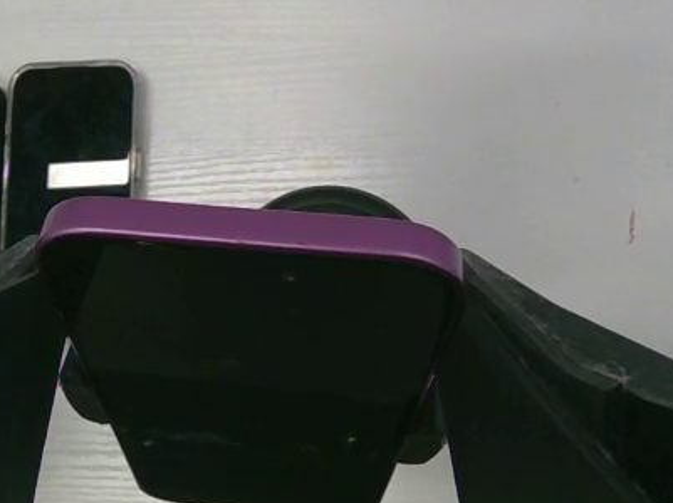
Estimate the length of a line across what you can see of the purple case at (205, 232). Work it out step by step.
Real size: about 6.6 cm
Opposite edges: (46, 219), (461, 253)
Size in the image = sqrt((461 - 46)^2 + (253 - 219)^2) = 416 px
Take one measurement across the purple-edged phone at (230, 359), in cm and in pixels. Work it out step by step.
Real size: about 6.8 cm
Opposite edges: (75, 348), (432, 374)
Size in the image = sqrt((432 - 75)^2 + (374 - 348)^2) = 358 px
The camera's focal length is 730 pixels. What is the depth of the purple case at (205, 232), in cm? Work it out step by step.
Depth = focal length * real size / size in the image = 730 * 6.6 / 416 = 11.6 cm
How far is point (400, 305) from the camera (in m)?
0.118
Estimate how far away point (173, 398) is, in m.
0.154
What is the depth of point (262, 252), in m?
0.111
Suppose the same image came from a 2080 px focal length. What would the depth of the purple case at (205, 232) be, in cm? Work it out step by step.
Depth = focal length * real size / size in the image = 2080 * 6.6 / 416 = 33.0 cm
